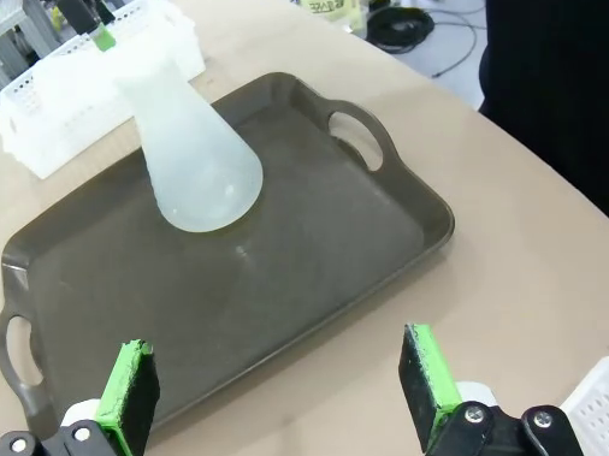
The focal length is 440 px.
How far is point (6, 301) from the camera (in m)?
0.393
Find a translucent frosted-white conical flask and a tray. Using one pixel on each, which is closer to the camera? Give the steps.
Translucent frosted-white conical flask: pixel (204, 167), depth ~ 34.4 cm
Tray: pixel (99, 272), depth ~ 40.8 cm
Comparison: 34.4 < 40.8
Closer to the camera: translucent frosted-white conical flask
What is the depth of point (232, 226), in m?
0.394
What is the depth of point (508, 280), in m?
0.304
